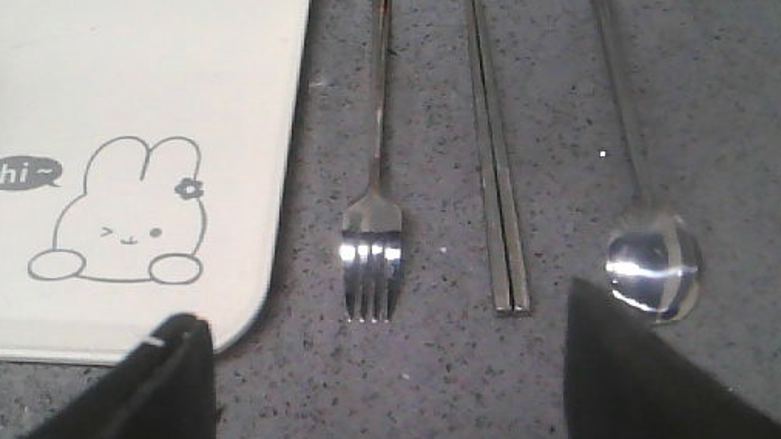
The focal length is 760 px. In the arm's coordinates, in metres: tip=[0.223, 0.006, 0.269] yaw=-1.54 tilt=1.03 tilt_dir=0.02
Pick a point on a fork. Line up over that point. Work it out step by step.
Fork: at (372, 221)
Where the gripper would land: below the picture
Error right in the picture: about -0.007 m
Error up in the picture: about 0.125 m
Picture right, in the arm's axes = (cos(yaw), sin(yaw)) = (cos(-1.54), sin(-1.54)) = (0.031, -1.000)
Picture up, in the arm's axes = (-sin(yaw), cos(yaw)) = (1.000, 0.031)
Move = error right * picture right + error up * picture up = -0.007 * (0.031, -1.000) + 0.125 * (1.000, 0.031) = (0.125, 0.011) m
New position = tip + move = (0.223, 0.006) + (0.125, 0.011) = (0.348, 0.017) m
Distance to move = sqrt(0.125^2 + 0.011^2) = 0.125 m
Lined up before the move (within 0.02 m)? 0.125 >= 0.02, so no
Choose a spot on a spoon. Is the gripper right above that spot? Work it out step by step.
Spoon: at (653, 255)
Where the gripper would land: below the picture
Error right in the picture: about 0.105 m
Error up in the picture: about 0.109 m
Picture right, in the arm's axes = (cos(yaw), sin(yaw)) = (cos(-1.54), sin(-1.54)) = (0.031, -1.000)
Picture up, in the arm's axes = (-sin(yaw), cos(yaw)) = (1.000, 0.031)
Move = error right * picture right + error up * picture up = 0.105 * (0.031, -1.000) + 0.109 * (1.000, 0.031) = (0.112, -0.102) m
New position = tip + move = (0.223, 0.006) + (0.112, -0.102) = (0.335, -0.096) m
Distance to move = sqrt(0.112^2 + (-0.102)^2) = 0.151 m
Lined up (within 0.02 m)? 0.151 >= 0.02, so no
